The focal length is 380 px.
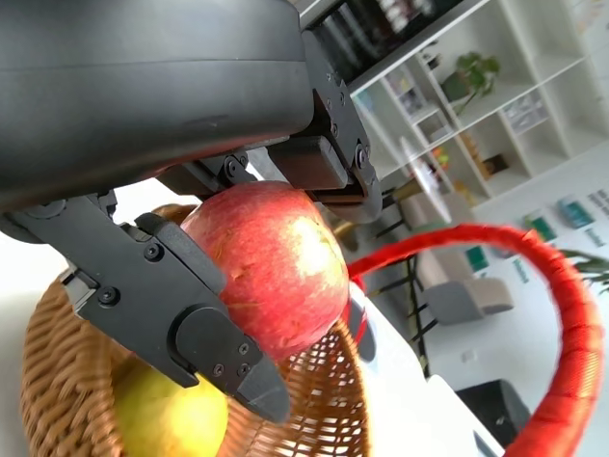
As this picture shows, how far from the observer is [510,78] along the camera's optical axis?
10.398ft

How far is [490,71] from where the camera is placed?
123.57 inches

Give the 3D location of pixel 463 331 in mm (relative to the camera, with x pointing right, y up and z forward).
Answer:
(1176, -758, 2788)

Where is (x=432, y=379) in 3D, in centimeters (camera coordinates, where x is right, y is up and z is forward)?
(19.9, -23.5, 58.9)

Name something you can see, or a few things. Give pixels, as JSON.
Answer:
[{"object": "apple", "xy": [272, 267]}, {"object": "yellow-green fruit", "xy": [170, 416]}, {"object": "basket", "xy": [55, 382]}]

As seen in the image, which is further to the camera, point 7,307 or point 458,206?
point 458,206

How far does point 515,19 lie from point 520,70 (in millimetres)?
420

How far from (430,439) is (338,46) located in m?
3.241

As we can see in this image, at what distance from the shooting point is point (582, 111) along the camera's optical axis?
10.393 feet

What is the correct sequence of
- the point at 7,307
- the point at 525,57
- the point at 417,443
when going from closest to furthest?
the point at 7,307
the point at 417,443
the point at 525,57

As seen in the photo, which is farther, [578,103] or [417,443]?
[578,103]

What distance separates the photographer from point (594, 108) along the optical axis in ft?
9.965

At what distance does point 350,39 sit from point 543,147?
6.598ft

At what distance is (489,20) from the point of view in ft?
9.671

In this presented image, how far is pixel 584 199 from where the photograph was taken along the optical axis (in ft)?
9.406

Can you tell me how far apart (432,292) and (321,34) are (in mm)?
2228

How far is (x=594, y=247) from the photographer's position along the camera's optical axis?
2.556 m

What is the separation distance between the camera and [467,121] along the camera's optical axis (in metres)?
3.210
